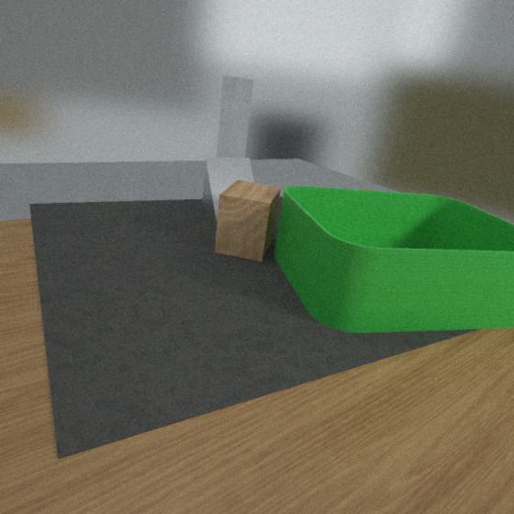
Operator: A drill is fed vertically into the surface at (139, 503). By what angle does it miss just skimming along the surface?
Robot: About 90°
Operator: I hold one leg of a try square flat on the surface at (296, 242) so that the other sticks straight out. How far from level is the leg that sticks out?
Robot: About 0°
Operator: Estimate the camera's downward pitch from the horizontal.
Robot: About 24°
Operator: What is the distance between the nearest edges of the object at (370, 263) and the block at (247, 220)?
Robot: About 9mm
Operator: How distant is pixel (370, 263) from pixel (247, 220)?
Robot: About 162mm
